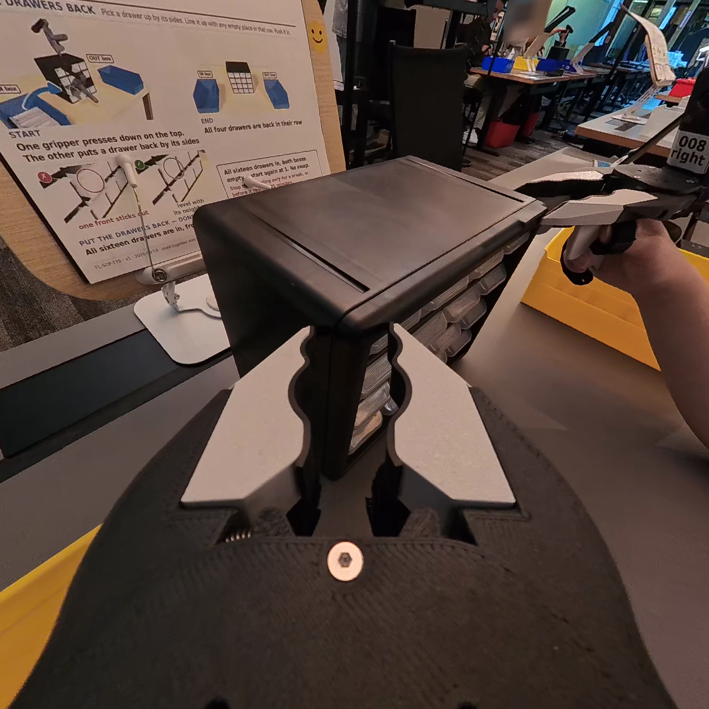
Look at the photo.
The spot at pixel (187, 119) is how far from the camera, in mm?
261 millimeters

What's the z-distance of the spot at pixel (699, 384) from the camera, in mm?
326 millimeters

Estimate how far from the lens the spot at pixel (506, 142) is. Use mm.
4014 millimeters

